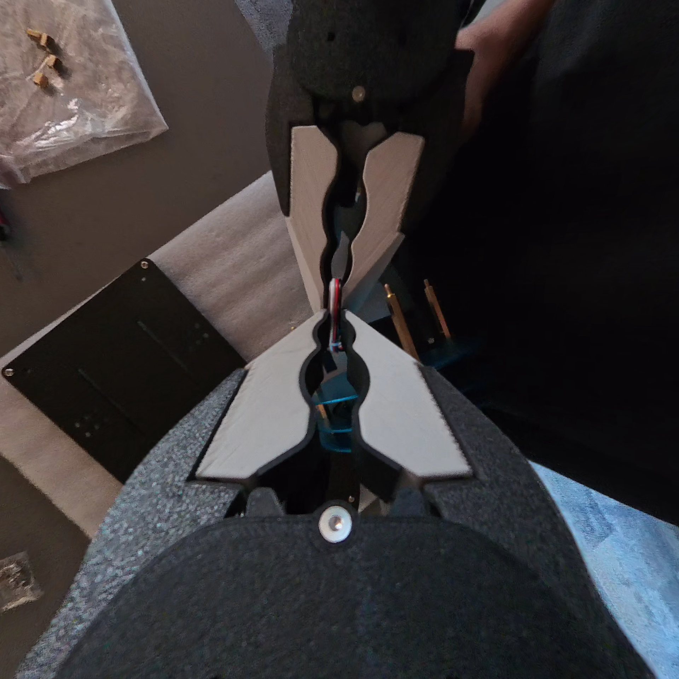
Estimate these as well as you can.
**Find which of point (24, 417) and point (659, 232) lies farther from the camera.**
Point (24, 417)

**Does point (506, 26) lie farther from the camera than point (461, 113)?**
Yes

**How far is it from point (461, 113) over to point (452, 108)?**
Roughly 0.5 centimetres

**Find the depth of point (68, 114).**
Roughly 20.8 centimetres

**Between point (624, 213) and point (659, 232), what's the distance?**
Roughly 1.4 centimetres

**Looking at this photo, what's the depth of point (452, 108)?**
Roughly 12.2 centimetres

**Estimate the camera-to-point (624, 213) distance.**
Roughly 10.8 centimetres

